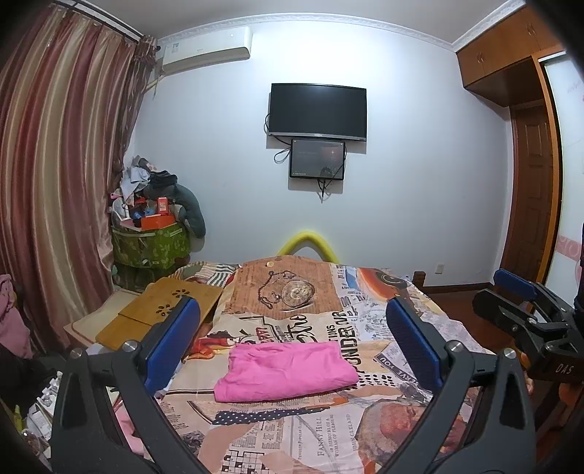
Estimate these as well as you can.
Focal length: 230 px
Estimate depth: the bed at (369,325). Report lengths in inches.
Close to 22.8 inches.
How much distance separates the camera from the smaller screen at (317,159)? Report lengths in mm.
About 1529 millimeters.
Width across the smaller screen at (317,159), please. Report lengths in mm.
Around 378 millimeters across.
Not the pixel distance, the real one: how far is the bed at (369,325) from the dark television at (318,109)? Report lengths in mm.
Approximately 1449 millimeters.
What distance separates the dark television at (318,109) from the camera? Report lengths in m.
Approximately 1.440 meters.
